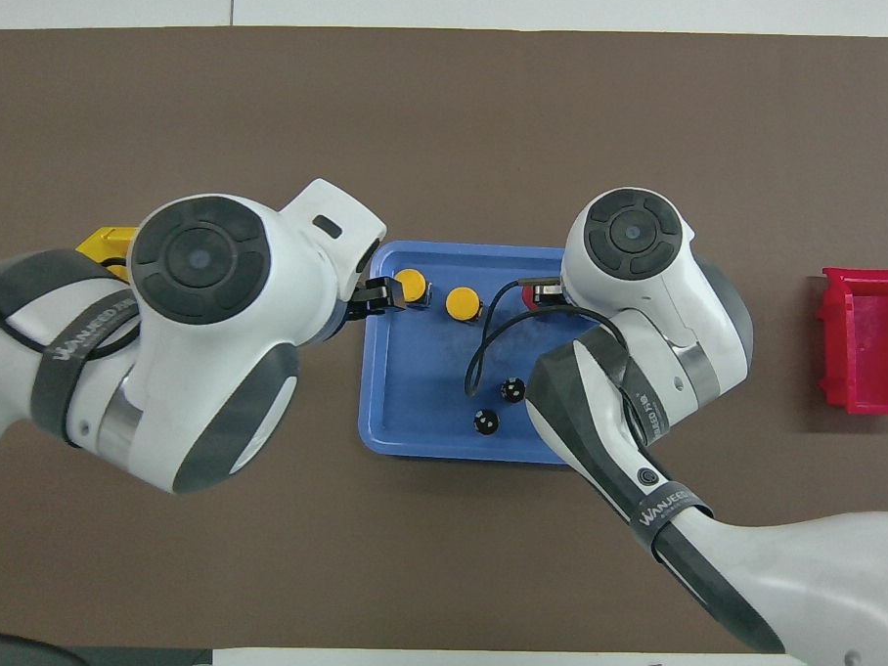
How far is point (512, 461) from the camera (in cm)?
81.9
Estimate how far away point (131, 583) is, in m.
0.81
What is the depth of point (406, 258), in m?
0.85
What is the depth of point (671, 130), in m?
0.89
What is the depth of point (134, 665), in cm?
156.0
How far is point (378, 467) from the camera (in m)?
0.84
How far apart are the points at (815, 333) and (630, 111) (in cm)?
37.2
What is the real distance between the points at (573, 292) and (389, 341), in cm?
34.3
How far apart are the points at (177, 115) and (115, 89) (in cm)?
9.1
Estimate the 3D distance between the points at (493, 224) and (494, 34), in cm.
25.7
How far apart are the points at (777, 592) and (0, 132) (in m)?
1.05
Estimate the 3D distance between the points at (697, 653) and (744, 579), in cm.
50.7
